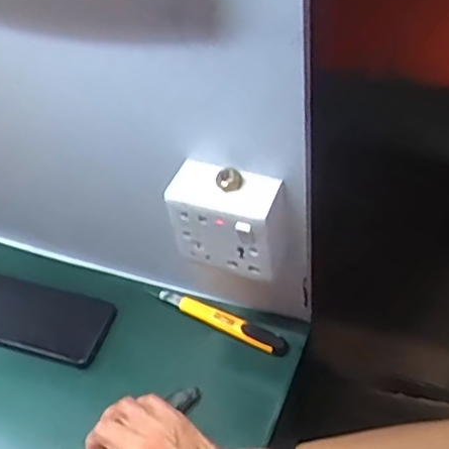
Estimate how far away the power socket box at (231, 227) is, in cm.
50.5
